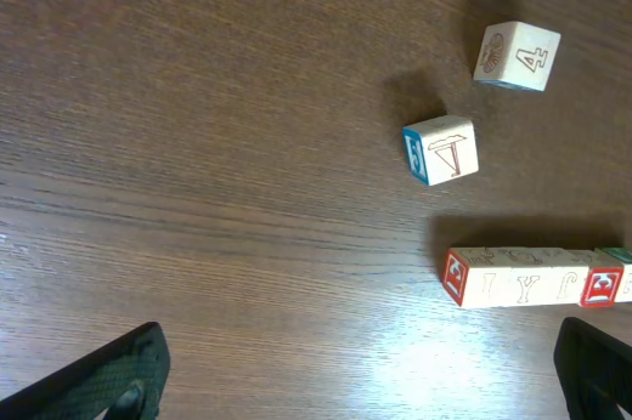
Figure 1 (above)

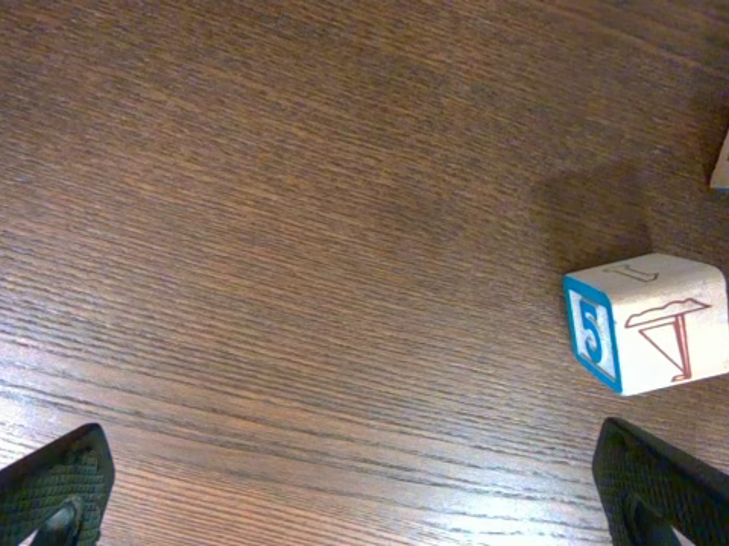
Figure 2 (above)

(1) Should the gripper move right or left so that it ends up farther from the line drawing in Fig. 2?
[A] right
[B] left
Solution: B
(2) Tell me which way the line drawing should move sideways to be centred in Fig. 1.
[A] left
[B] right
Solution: A
